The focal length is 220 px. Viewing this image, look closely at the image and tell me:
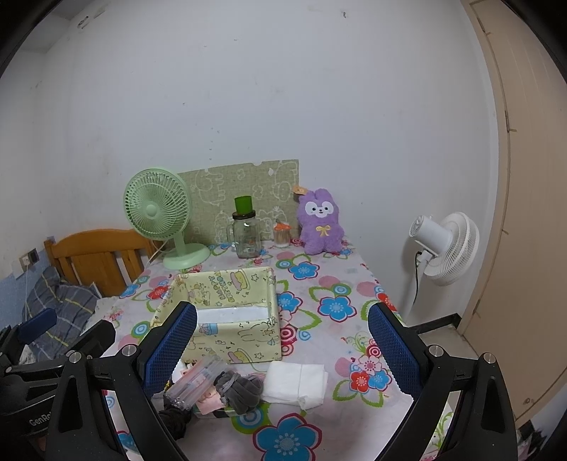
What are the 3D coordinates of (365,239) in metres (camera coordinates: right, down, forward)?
(0.326, -0.015, 0.816)

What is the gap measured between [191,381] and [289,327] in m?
0.21

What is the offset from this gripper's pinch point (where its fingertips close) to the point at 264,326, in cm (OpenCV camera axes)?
(-2.5, 7.6, 15.2)

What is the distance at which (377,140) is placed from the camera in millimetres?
672

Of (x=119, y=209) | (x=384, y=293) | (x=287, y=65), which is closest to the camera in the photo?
(x=384, y=293)

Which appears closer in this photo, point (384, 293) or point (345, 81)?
point (384, 293)

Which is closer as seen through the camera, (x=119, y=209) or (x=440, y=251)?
(x=440, y=251)

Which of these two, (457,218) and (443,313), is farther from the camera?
(443,313)

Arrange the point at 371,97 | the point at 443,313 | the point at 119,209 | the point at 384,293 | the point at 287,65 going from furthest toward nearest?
the point at 443,313 → the point at 119,209 → the point at 371,97 → the point at 287,65 → the point at 384,293

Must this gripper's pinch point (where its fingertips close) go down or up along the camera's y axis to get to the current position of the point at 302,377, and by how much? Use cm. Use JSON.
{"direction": "down", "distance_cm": 15.1}

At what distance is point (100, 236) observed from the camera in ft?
2.41

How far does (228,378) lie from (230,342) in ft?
0.22

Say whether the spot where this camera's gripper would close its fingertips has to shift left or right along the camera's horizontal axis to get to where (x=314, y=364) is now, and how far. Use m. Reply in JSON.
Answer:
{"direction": "right", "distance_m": 0.050}

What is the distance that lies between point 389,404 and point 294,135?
74.5cm

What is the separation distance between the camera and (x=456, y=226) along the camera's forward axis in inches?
23.55

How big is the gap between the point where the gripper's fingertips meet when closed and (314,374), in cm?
20.7

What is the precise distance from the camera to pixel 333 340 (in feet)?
1.15

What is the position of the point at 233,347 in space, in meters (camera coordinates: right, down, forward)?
(-0.074, 0.158, 0.298)

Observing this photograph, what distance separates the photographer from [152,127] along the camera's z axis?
2.027 ft

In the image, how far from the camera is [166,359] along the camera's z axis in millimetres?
72

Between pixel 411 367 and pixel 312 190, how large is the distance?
2.362 ft

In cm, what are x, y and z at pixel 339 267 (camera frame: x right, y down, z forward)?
(15.6, 6.7, 57.8)

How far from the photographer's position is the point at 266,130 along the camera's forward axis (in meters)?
0.66

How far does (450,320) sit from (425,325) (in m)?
0.24

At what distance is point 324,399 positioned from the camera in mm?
244

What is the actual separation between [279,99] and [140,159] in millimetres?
559

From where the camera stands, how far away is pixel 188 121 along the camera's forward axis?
0.63 meters
